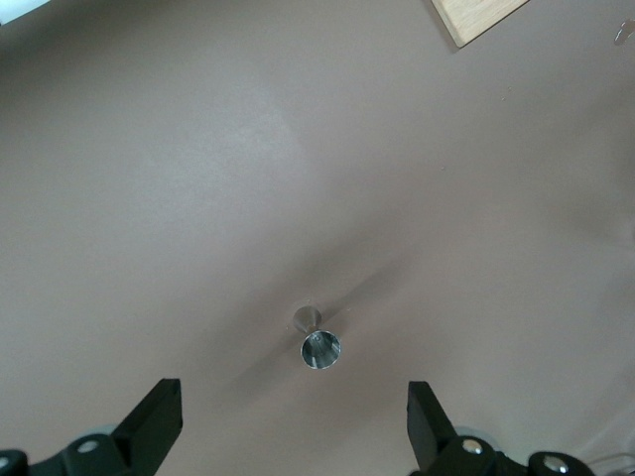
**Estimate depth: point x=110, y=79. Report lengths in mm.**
Close to 481 mm.

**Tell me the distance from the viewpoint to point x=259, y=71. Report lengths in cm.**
Around 51.1 cm.

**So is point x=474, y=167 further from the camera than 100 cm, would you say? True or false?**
False.

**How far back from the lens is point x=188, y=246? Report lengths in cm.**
The depth is 52.4 cm.

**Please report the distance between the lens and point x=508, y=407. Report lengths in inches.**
Maybe 25.7 in.

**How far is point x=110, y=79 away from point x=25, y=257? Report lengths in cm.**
It comes to 25.2 cm.

